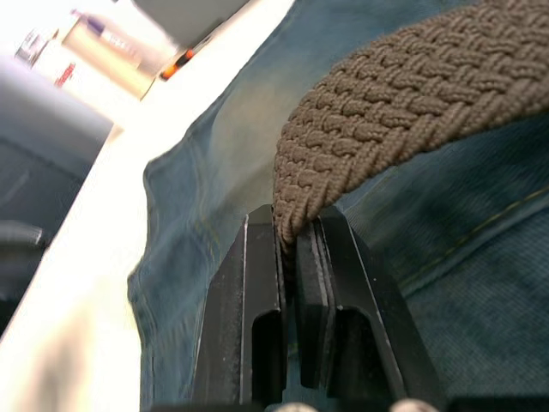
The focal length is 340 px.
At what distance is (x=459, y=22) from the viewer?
0.218ft

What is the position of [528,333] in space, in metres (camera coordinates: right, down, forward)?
(0.059, 0.030, 0.078)

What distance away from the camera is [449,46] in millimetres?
64

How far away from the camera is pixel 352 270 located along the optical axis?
64 millimetres

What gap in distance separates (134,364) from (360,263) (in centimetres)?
19.9

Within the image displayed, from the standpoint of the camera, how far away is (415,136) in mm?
62

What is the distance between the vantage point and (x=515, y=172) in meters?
0.093

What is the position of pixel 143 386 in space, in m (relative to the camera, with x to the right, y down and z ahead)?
(-0.075, 0.105, 0.192)

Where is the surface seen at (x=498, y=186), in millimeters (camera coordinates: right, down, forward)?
(64, -5, 95)

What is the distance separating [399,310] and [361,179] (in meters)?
0.025

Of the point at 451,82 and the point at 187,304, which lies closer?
the point at 451,82

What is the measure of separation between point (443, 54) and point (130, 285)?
26.6 centimetres

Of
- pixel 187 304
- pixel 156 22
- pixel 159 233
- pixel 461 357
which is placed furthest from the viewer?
pixel 156 22

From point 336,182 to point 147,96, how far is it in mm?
781

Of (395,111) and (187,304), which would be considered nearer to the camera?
(395,111)

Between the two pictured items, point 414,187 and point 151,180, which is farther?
point 151,180

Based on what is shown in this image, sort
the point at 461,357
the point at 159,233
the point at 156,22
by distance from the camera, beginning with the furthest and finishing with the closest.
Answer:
the point at 156,22 > the point at 159,233 > the point at 461,357

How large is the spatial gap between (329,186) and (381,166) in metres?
0.010

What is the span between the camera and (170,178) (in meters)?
0.348

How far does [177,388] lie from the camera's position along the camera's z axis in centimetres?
17.3

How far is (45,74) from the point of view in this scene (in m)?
0.680

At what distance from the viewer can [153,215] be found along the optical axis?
329 mm
